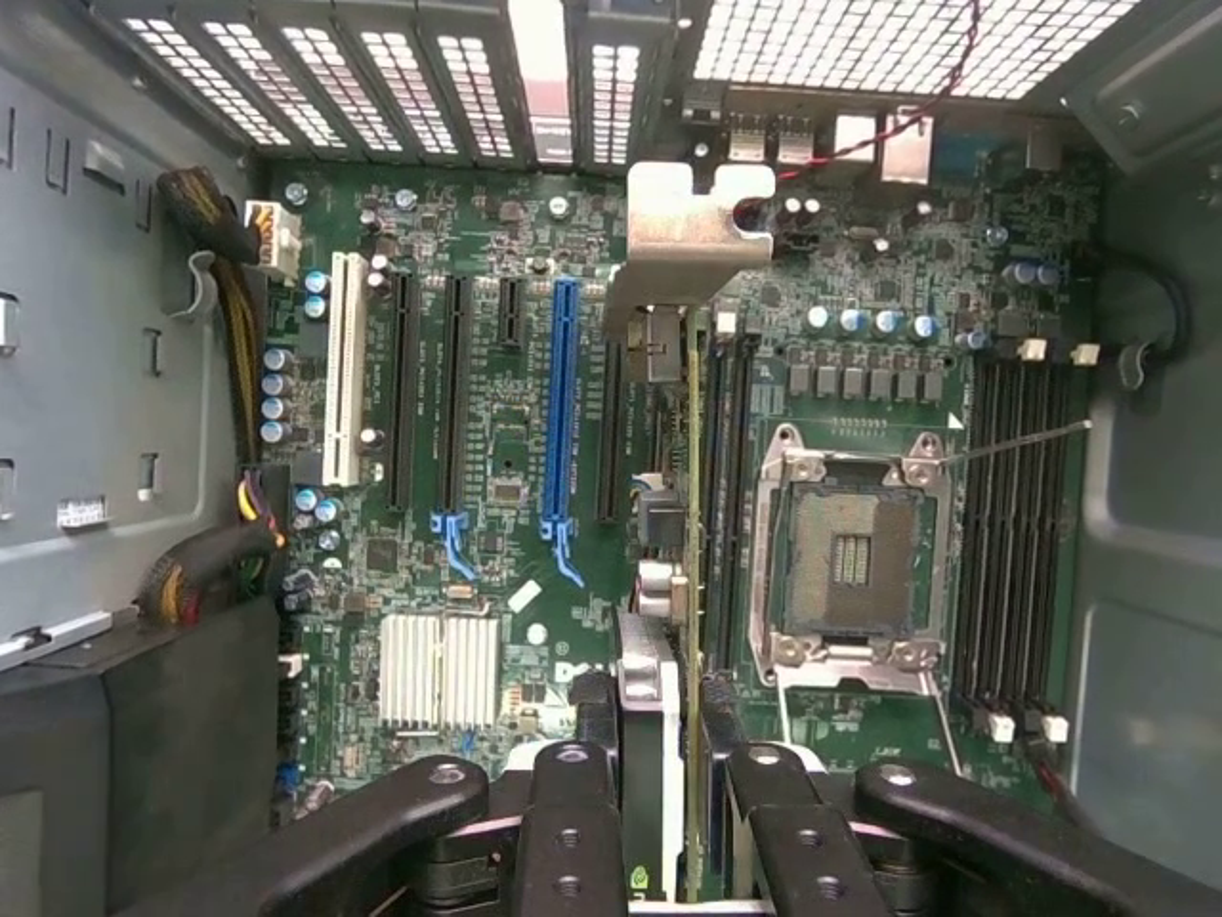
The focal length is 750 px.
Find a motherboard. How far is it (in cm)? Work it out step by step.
Position in the image: (482, 453)
Edge pixels: (293, 474), (1079, 470)
Size in pixels = sqrt((1079 - 293)**2 + (474 - 470)**2) = 786 px
Real size ~ 30.8 cm
Distance from the camera = focal length * real size / size in pixels = 750 * 30.8 / 786 = 29.4 cm
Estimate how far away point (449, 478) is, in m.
0.28
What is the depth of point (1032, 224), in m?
0.29
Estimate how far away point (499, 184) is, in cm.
28.8
